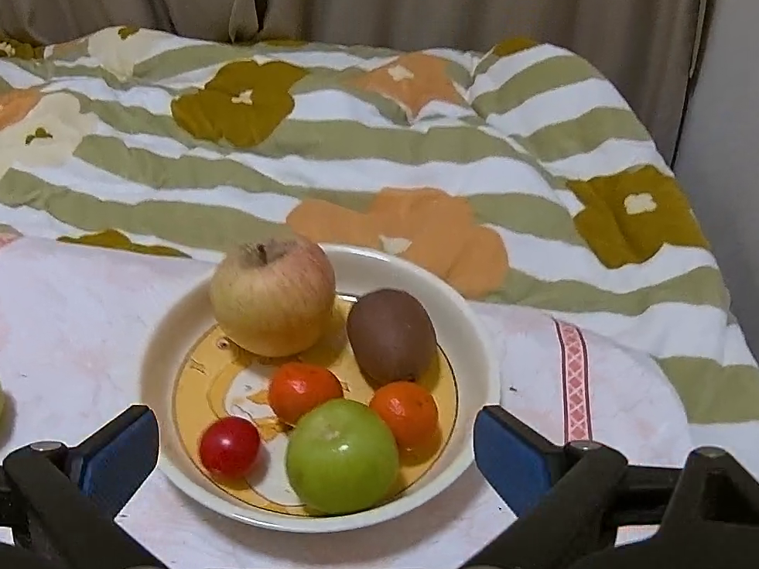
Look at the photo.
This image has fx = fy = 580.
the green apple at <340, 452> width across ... 2.0in
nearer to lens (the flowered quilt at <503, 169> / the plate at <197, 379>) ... the plate
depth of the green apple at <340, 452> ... 9.7in
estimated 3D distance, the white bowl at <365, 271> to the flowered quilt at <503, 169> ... 19.5in
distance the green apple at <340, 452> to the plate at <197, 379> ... 4.8in
